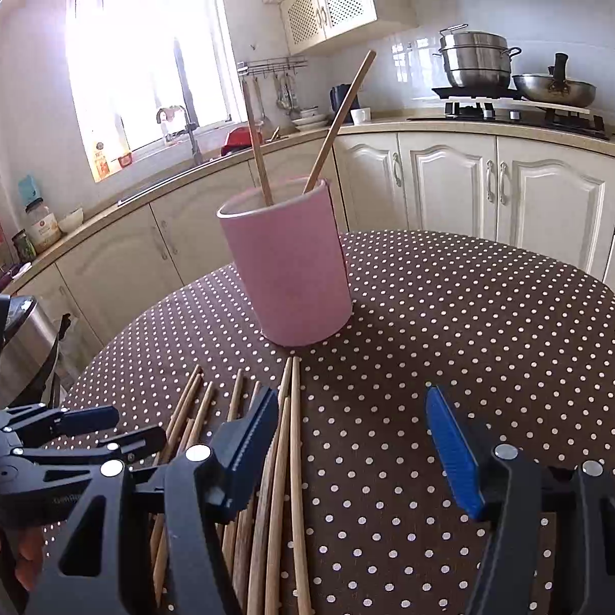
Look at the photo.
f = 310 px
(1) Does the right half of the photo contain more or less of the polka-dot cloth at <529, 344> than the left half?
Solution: more
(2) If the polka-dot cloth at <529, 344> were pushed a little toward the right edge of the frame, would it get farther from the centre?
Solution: yes
